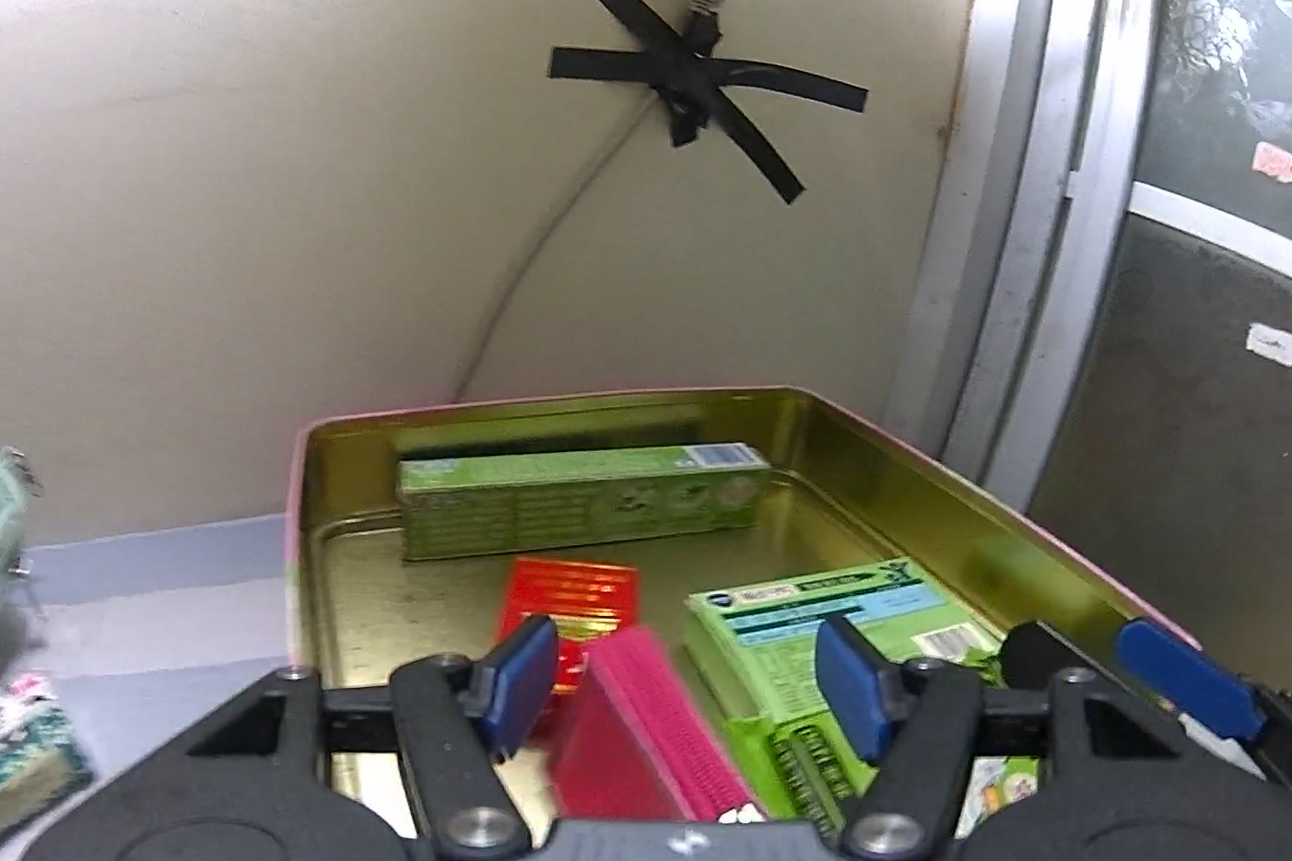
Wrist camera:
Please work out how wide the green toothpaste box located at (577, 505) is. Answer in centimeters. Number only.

4.9

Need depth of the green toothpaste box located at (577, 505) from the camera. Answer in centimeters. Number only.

33.7

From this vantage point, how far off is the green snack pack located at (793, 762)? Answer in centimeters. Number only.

20.5

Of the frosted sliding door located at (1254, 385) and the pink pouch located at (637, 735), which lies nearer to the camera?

pink pouch

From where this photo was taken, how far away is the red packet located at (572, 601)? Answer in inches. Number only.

10.7

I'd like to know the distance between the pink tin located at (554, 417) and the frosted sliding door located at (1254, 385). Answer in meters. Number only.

0.425

